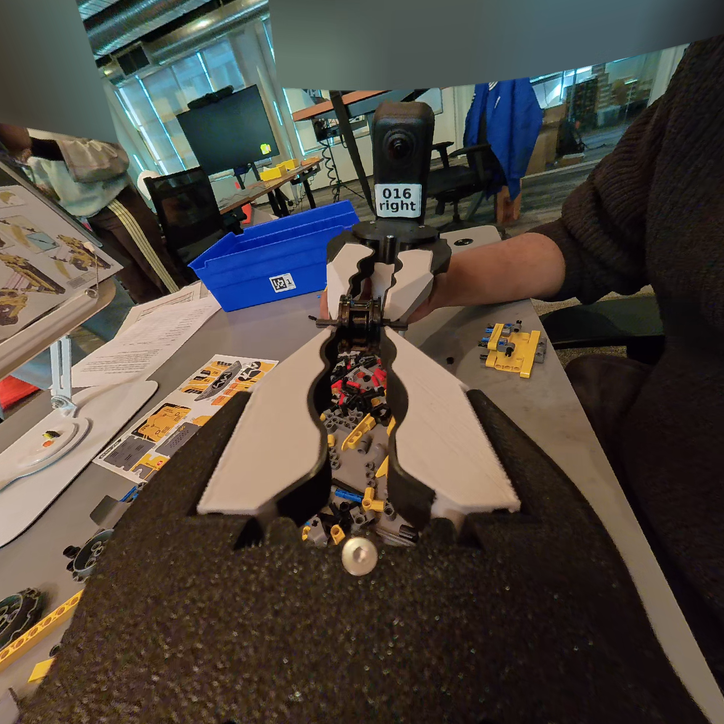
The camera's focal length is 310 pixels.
What distance separates the spot at pixel 571,319 from the camera?
1: 0.102 m
2: 0.450 m
3: 0.214 m
2: 0.450 m
What distance separates the spot at pixel 45,550 from the camera?
1: 0.263 m
2: 0.144 m
3: 0.478 m
1: 0.263 m
How much distance separates the camera from the spot at pixel 187,458?
1: 0.073 m
2: 0.039 m
1: 0.073 m
Check if the spot at pixel 300,201 is closer to camera than the spot at pixel 702,637.
1: Yes
2: No
2: No
Tell me how far into the scene the spot at pixel 299,351 sits, measured from the camera.
1: 0.113 m
2: 0.055 m
1: 0.113 m
